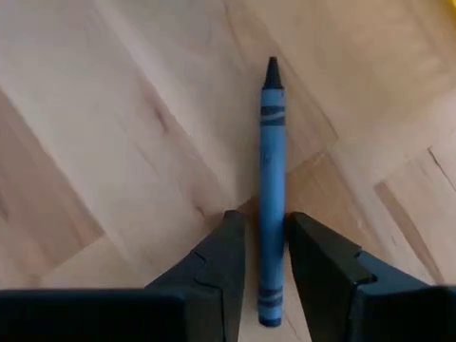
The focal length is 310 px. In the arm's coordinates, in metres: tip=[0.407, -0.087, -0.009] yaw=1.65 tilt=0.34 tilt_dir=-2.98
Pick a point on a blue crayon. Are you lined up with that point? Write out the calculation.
Blue crayon: pixel (271, 171)
Where the gripper would land: (271, 223)
Error right in the image ≈ -0.001 m
Error up in the image ≈ 0.018 m
Image right, in the arm's axes = (cos(yaw), sin(yaw)) = (cos(1.65), sin(1.65)) = (-0.079, 0.997)
Image up, in the arm's axes = (-sin(yaw), cos(yaw)) = (-0.997, -0.079)
Move = error right · image right + error up · image up = -0.001 · (-0.079, 0.997) + 0.018 · (-0.997, -0.079) = (-0.018, -0.002) m
Goal = tip + move = (0.407, -0.087) + (-0.018, -0.002) = (0.389, -0.089) m
Length of the move = √((-0.018)² + (-0.002)²) = 0.018 m
Lined up (within 0.02 m)? 0.018 < 0.02, so yes
